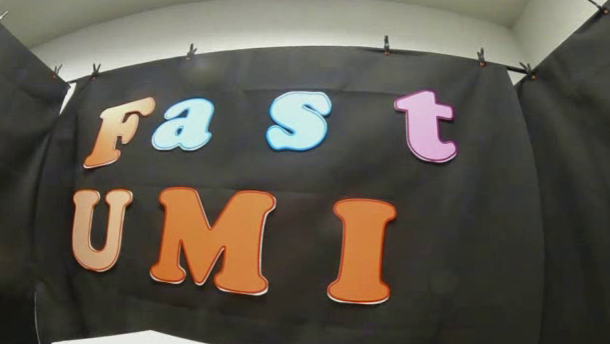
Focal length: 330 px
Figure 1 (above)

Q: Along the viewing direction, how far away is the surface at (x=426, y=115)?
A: 89.4 centimetres
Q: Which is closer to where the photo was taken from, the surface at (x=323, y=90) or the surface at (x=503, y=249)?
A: the surface at (x=503, y=249)
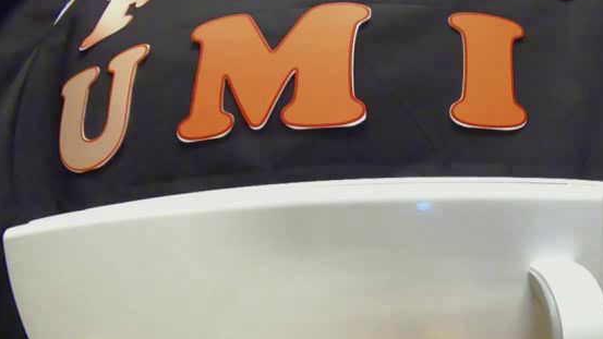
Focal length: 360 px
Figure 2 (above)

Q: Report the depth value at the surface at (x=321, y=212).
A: 12.3 centimetres
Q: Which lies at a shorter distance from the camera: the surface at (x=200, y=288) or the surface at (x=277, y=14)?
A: the surface at (x=200, y=288)
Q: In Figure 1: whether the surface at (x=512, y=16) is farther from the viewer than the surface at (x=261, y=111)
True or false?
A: true
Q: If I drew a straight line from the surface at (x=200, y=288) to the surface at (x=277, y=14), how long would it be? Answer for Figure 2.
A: 69.7 centimetres
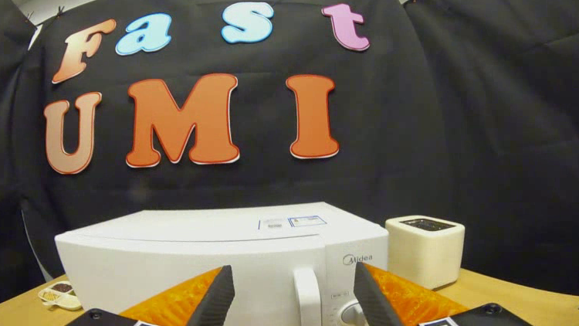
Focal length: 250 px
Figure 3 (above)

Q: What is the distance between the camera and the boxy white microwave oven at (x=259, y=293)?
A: 22.6 centimetres
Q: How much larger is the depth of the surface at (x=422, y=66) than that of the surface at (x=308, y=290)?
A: 56.5 centimetres
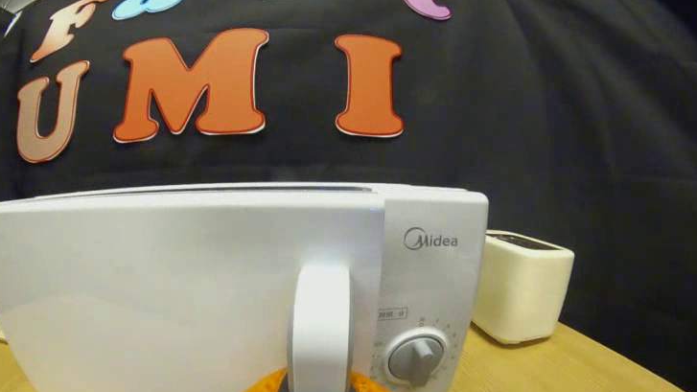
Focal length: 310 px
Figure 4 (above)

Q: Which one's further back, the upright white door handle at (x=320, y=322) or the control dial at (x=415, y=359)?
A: the control dial
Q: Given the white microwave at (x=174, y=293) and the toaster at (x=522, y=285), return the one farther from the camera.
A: the toaster
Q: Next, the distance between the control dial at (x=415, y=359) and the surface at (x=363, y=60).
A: 67.9 centimetres
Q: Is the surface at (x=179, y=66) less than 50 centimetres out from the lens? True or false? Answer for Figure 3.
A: false
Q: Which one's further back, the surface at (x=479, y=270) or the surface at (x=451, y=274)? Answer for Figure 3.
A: the surface at (x=479, y=270)
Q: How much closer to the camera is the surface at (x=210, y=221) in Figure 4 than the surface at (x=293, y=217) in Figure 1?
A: 68.8 centimetres
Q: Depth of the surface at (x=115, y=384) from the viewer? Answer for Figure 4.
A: 11.4 centimetres
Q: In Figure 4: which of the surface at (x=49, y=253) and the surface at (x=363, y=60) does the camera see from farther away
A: the surface at (x=363, y=60)
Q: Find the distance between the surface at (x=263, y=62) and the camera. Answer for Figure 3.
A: 75.2 centimetres
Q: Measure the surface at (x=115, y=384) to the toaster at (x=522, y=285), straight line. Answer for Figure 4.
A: 46.7 centimetres
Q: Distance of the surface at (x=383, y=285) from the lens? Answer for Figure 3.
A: 11.6 centimetres
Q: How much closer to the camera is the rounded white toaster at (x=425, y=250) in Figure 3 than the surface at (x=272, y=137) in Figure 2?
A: 24.1 centimetres
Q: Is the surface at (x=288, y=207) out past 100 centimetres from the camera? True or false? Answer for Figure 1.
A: false
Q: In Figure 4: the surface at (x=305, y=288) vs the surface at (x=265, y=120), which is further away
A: the surface at (x=265, y=120)
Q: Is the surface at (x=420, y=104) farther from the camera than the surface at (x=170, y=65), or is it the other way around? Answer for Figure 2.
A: the surface at (x=170, y=65)
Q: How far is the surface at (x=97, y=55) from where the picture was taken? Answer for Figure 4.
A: 52.9 centimetres
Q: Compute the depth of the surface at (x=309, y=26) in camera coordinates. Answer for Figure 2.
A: 66.8 centimetres
